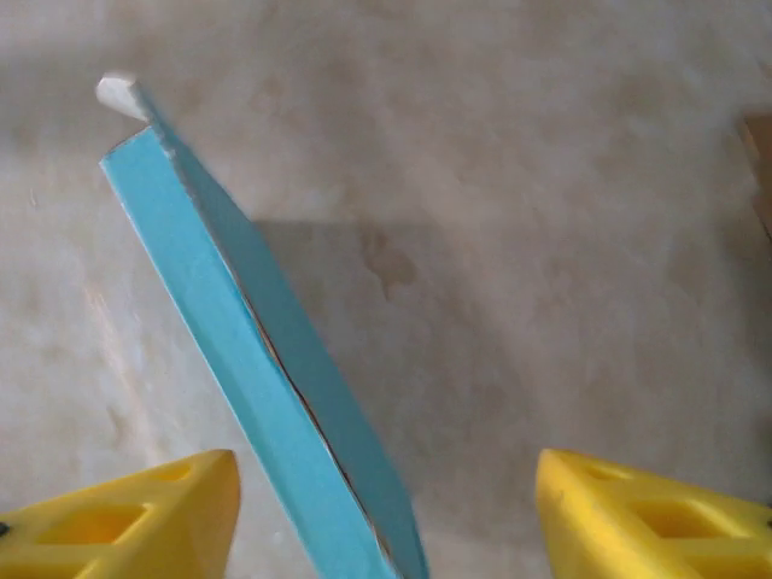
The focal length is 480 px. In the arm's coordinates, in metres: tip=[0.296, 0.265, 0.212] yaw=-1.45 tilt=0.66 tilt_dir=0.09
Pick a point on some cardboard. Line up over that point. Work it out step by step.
Cardboard: pixel (339, 487)
Spot straight below the gripper: (379, 420)
Offset right in the image ≈ -0.015 m
Offset up in the image ≈ -0.015 m
Image right, in the arm's axes = (cos(yaw), sin(yaw)) = (cos(-1.45), sin(-1.45)) = (0.121, -0.993)
Image up, in the arm's axes = (-sin(yaw), cos(yaw)) = (0.993, 0.121)
Move = offset right * image right + offset up * image up = -0.015 * (0.121, -0.993) + (-0.015) * (0.993, 0.121) = (-0.017, 0.013) m
New position = tip + move = (0.296, 0.265) + (-0.017, 0.013) = (0.279, 0.278) m
Length of the move = sqrt((-0.017)^2 + 0.013^2) = 0.021 m
Already lined up (within 0.02 m)? 0.021 >= 0.02, so no
